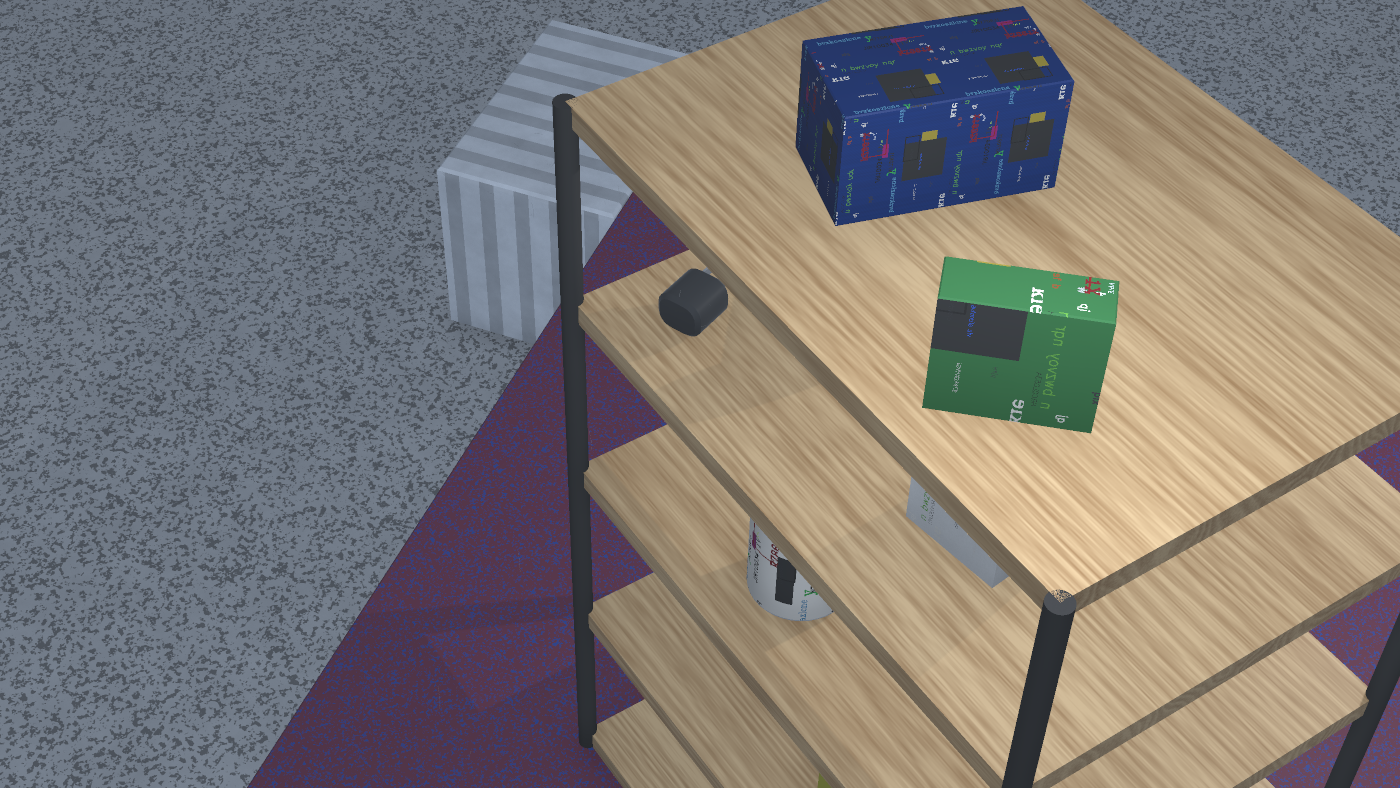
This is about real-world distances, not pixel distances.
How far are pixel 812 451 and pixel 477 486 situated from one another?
2.153 feet

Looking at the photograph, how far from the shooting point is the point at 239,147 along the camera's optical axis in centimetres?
318.0

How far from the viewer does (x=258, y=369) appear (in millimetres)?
2838

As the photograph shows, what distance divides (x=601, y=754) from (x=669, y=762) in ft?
0.180

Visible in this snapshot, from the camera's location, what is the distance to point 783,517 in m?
1.115

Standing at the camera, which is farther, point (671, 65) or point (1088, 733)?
point (671, 65)

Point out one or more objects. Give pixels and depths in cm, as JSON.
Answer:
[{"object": "box", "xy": [931, 114], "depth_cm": 101.9}]

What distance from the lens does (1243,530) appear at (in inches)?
43.88

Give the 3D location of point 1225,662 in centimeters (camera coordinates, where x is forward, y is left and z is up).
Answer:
(105.1, -27.4, -14.0)

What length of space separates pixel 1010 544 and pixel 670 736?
2.289ft

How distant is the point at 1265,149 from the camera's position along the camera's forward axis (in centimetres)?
110.8

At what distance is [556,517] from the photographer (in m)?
1.729

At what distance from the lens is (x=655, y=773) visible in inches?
60.32

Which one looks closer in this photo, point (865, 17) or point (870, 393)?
point (870, 393)

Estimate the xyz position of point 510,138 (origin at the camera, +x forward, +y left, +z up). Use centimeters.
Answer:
(275.5, 25.9, 34.9)

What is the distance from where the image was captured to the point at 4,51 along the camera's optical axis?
3.343 m

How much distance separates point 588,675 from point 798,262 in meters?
0.555

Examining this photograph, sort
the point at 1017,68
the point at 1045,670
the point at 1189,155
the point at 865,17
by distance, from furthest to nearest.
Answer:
the point at 865,17, the point at 1189,155, the point at 1017,68, the point at 1045,670
